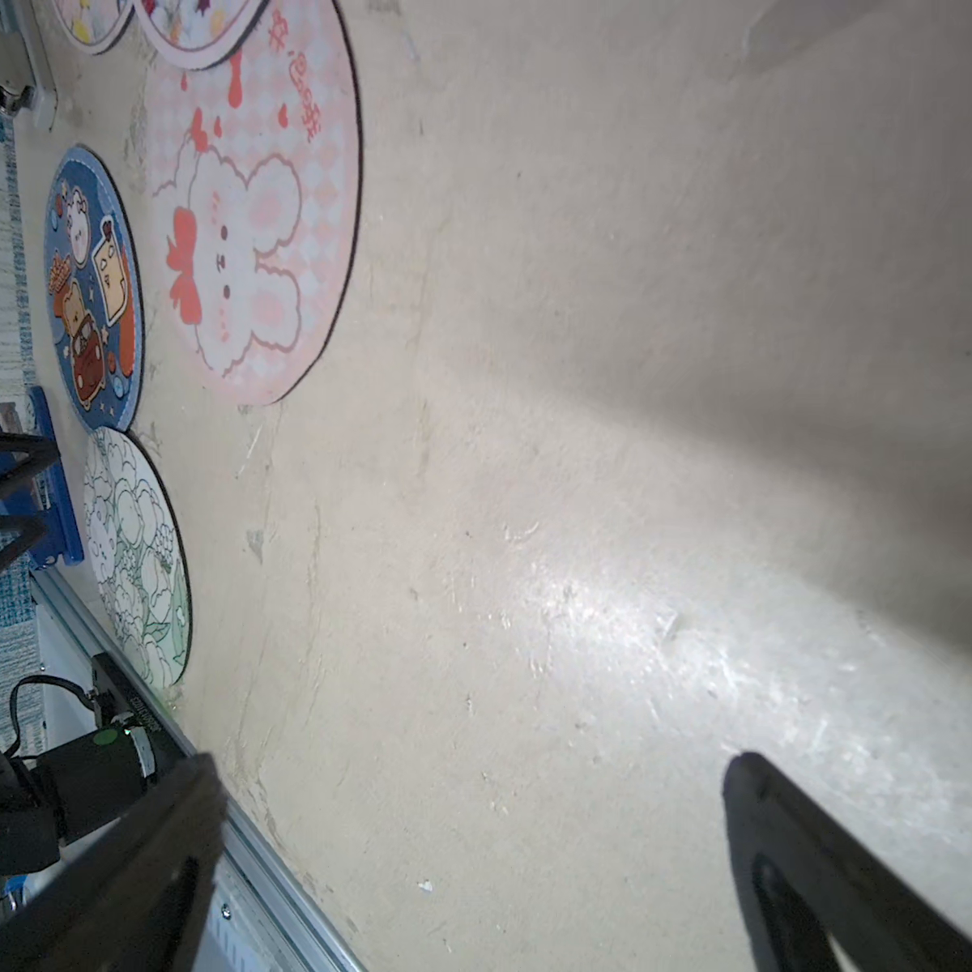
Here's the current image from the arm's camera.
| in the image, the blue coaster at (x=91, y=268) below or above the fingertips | above |
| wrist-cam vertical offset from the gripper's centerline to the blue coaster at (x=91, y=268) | up: 0.044 m |
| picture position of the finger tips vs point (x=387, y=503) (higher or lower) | lower |
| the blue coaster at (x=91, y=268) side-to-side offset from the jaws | left: 0.261 m |
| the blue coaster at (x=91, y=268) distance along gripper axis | 0.325 m |
